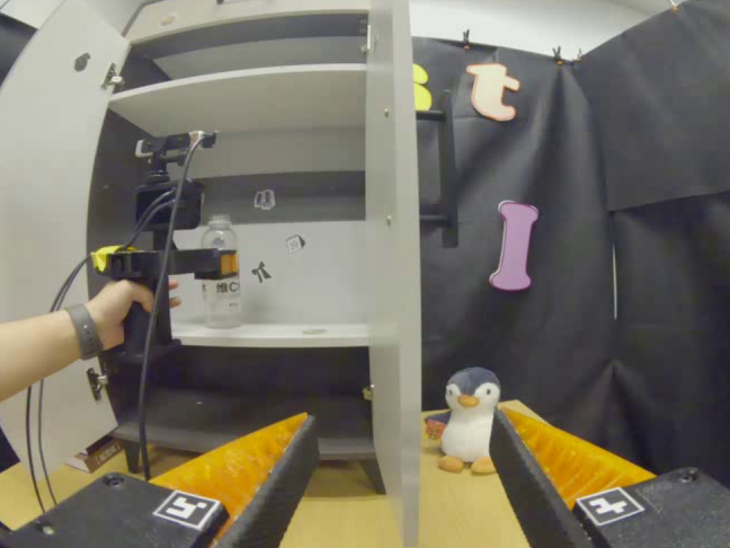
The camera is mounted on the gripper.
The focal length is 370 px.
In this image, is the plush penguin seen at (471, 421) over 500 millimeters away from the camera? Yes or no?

Yes

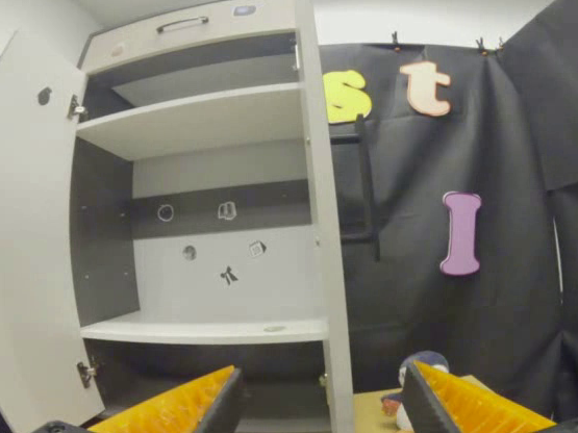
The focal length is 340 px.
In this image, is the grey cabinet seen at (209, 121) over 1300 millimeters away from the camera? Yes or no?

No

